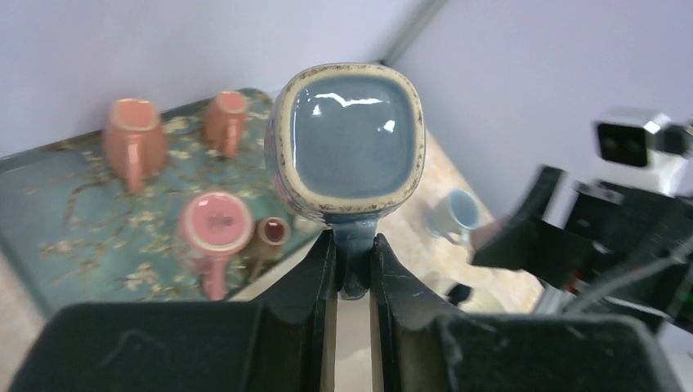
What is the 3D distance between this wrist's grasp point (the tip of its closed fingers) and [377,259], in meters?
0.041

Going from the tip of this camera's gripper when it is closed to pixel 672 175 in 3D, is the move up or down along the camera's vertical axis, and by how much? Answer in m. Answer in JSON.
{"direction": "up", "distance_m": 0.035}

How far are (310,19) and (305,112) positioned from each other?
1.896 feet

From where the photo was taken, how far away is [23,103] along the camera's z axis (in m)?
0.393

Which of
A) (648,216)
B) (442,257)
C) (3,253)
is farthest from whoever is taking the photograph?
(442,257)

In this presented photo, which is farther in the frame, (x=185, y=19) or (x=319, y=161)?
(x=185, y=19)

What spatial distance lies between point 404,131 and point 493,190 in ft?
2.973

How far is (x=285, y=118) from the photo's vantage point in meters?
0.101

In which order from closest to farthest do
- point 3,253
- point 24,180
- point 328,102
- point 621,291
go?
point 328,102, point 621,291, point 3,253, point 24,180

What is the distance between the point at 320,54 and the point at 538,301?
0.763 metres

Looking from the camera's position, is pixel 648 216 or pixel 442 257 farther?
pixel 442 257

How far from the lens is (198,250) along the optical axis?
0.411 meters

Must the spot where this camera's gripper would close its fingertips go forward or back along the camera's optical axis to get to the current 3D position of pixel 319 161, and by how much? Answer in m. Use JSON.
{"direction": "back", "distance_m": 0.045}

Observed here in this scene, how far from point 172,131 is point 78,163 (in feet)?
0.443

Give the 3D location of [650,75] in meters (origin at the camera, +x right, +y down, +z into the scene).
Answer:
(0.541, -0.219, 0.634)

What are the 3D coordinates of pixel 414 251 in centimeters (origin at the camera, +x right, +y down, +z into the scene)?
(12.8, 11.3, 72.3)

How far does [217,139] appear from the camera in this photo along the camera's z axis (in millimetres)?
571

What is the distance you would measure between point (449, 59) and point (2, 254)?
2.913 feet

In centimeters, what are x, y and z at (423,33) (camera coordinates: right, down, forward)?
(17.9, -40.6, 87.9)

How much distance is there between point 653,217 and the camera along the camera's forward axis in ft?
0.847

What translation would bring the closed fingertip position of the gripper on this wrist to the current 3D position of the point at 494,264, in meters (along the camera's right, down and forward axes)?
(0.125, 0.041, 0.160)

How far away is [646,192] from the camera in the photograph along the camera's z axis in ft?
0.868

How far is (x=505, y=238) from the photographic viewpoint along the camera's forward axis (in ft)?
0.998

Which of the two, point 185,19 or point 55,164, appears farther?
point 55,164

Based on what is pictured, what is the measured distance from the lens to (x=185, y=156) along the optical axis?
22.12 inches

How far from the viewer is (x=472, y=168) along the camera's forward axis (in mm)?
953

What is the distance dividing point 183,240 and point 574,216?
0.417 m
